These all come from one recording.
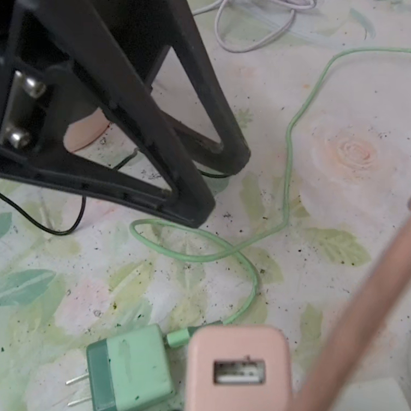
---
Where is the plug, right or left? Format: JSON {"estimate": "left"}
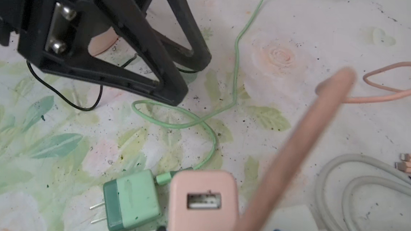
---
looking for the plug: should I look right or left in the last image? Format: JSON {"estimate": "left"}
